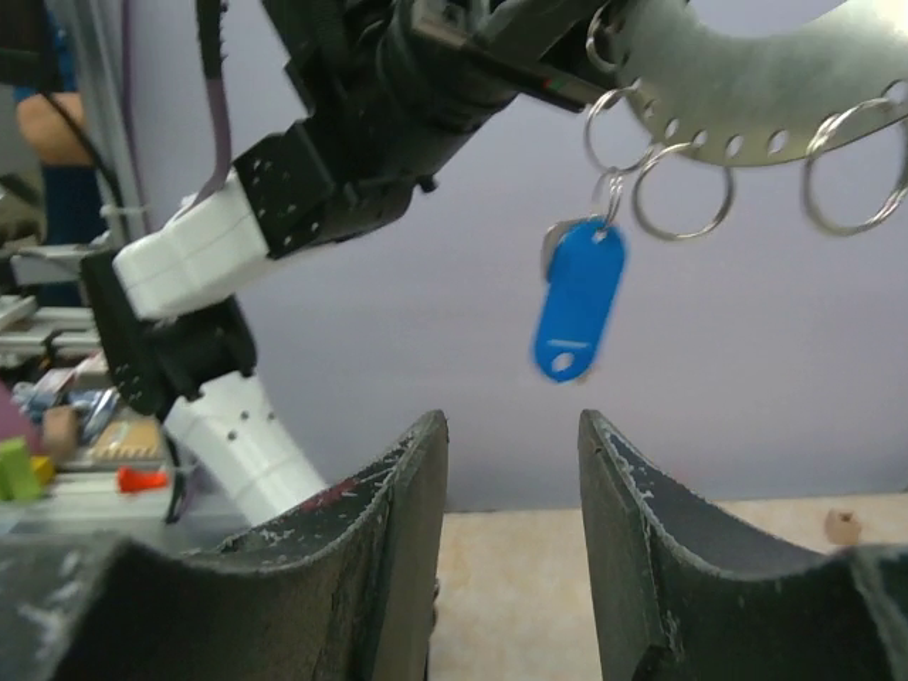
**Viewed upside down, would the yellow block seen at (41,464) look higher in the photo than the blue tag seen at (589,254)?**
yes

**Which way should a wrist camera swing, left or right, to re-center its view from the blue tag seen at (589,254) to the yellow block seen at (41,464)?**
left

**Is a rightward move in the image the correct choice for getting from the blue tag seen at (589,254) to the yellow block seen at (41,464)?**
no

